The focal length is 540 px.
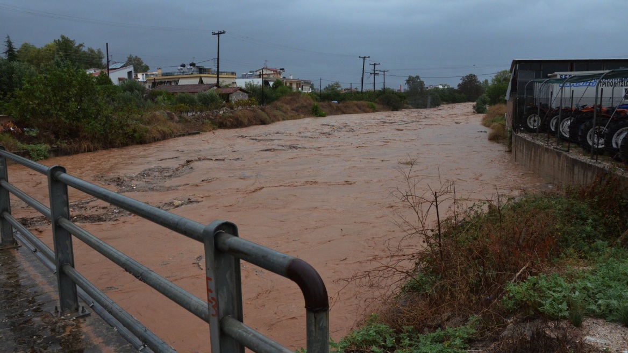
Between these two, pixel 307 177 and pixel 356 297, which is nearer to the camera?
pixel 356 297

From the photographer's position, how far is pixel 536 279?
450cm

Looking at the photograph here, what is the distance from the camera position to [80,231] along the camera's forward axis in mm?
3039

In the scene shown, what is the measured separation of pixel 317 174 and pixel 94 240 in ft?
44.2

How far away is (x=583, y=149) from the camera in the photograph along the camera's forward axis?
1110 cm

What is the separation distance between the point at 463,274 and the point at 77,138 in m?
19.9

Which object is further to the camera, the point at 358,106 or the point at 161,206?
the point at 358,106

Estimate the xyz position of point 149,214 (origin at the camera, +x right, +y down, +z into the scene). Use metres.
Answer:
(-0.66, 0.15, 2.18)

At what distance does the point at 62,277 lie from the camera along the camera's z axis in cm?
334

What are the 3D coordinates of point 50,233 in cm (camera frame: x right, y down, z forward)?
(-471, 102, 973)

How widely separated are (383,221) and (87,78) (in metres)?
15.7

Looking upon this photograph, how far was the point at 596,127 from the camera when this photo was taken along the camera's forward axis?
10.3 metres

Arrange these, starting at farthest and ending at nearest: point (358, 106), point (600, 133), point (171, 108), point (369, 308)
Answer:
point (358, 106) > point (171, 108) > point (600, 133) > point (369, 308)

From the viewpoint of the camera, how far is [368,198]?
493 inches

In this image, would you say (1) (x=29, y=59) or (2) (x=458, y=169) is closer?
(2) (x=458, y=169)

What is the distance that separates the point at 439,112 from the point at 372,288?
61563mm

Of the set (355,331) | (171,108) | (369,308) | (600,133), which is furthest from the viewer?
(171,108)

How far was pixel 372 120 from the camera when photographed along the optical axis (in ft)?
151

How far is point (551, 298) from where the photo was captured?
3.95 metres

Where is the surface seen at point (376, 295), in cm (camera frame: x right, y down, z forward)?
(73, 138, 633)

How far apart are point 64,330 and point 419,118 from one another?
1906 inches

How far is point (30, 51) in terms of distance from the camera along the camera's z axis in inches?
2729

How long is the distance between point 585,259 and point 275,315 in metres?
3.46
